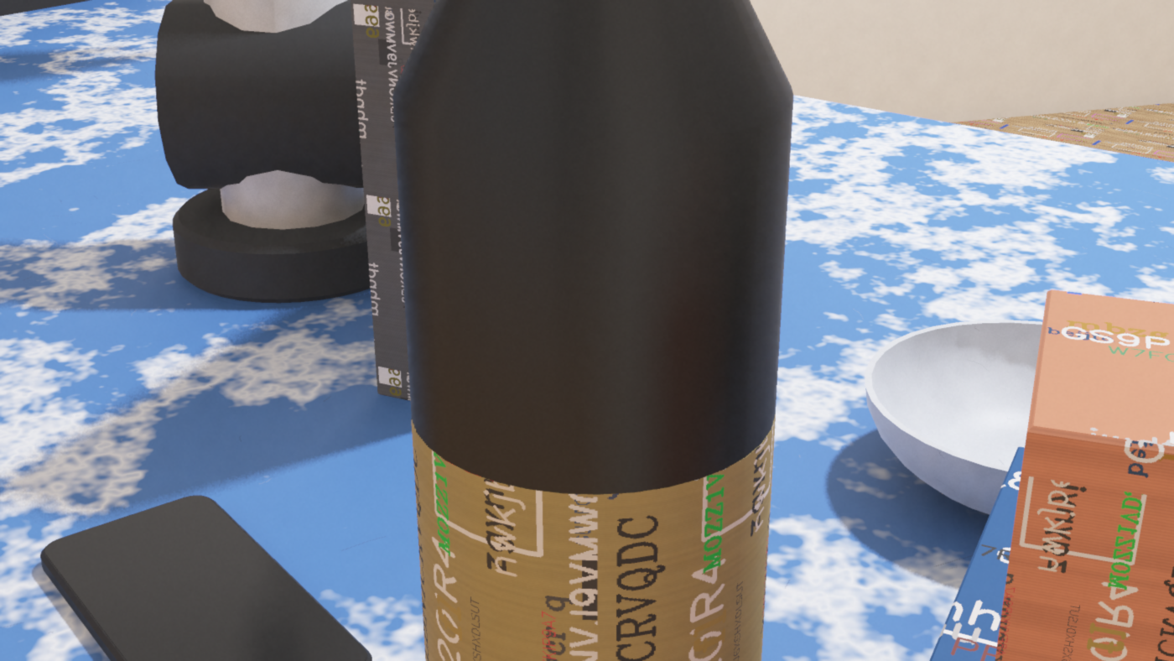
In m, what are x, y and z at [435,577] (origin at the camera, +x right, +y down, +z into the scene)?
(-0.036, 0.059, 0.337)

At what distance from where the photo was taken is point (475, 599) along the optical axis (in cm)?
32.6

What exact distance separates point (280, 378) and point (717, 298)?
17.97 inches

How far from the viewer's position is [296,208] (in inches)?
31.83

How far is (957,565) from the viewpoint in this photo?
55.7 centimetres

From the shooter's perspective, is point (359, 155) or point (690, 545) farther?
point (359, 155)

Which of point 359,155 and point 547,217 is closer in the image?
point 547,217

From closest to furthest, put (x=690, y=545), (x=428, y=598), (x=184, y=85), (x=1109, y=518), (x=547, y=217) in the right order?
(x=1109, y=518), (x=547, y=217), (x=690, y=545), (x=428, y=598), (x=184, y=85)

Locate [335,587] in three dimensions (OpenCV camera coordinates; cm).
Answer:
(-9.7, 9.9, 54.4)

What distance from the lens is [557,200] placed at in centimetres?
27.8

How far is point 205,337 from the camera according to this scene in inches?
29.87

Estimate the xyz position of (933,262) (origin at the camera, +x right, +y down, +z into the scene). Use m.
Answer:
(0.210, -0.041, 0.857)

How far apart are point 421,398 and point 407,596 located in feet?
0.77

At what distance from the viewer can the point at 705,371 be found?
300 millimetres

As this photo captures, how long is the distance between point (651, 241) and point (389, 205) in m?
0.38

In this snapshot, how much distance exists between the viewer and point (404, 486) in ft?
2.01

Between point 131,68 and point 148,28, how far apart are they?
178 millimetres

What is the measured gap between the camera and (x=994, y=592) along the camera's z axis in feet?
1.39

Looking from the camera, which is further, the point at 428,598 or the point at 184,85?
the point at 184,85

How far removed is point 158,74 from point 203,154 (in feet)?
0.16

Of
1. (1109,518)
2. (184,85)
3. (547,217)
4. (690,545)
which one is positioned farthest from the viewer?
(184,85)

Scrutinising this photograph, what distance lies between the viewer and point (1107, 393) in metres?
0.22

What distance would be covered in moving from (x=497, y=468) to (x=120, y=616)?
0.869 feet
